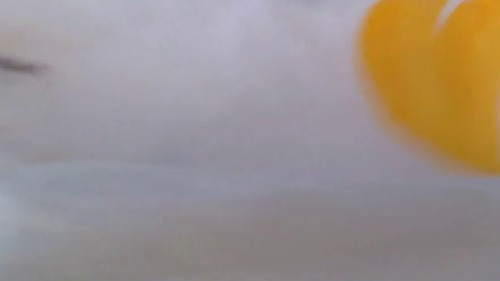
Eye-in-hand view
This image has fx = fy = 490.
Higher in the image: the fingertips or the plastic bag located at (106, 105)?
In the image, the plastic bag located at (106, 105) appears higher than the fingertips.
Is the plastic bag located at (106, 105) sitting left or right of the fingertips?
Confirmed: left.
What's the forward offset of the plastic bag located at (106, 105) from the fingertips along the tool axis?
That'd be 8.9 cm.
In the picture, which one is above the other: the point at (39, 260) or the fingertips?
In the picture, the fingertips are above the point at (39, 260).
